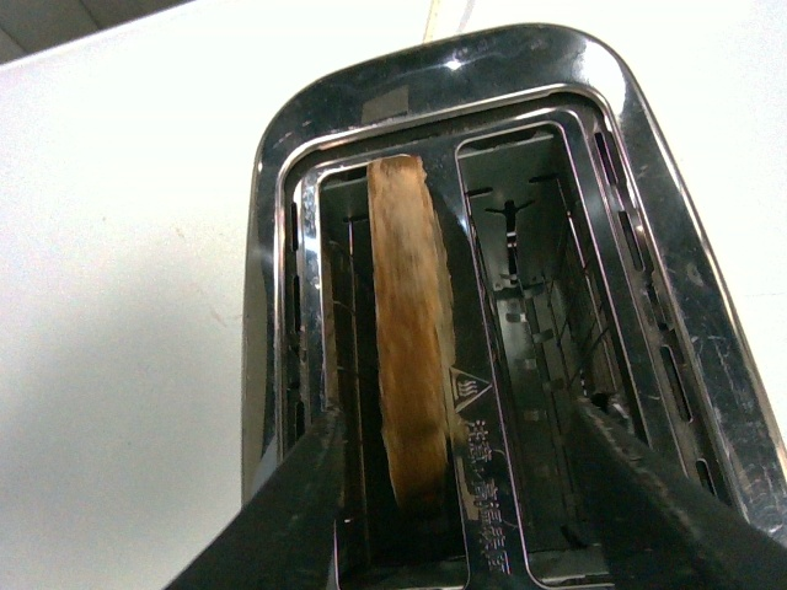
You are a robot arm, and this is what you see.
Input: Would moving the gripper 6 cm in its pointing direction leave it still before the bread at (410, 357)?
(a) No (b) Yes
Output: (a)
